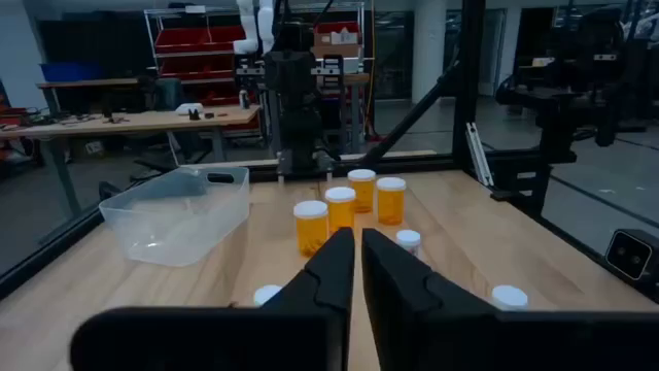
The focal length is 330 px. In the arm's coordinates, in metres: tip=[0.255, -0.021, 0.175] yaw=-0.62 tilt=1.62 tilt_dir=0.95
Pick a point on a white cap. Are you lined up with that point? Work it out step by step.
White cap: at (340, 194)
Spot straight below the gripper: below the image
Offset right in the image ~ -0.004 m
Offset up in the image ~ 0.366 m
Image right, in the arm's axes = (cos(yaw), sin(yaw)) = (cos(-0.62), sin(-0.62)) = (0.814, -0.581)
Image up, in the arm's axes = (-sin(yaw), cos(yaw)) = (0.581, 0.814)
Move = offset right * image right + offset up * image up = -0.004 * (0.814, -0.581) + 0.366 * (0.581, 0.814) = (0.209, 0.300) m
Goal = tip + move = (0.255, -0.021) + (0.209, 0.300) = (0.464, 0.279) m
Distance to move = sqrt(0.209**2 + 0.300**2) = 0.366 m
Lined up (within 0.02 m)? 0.366 >= 0.02, so no
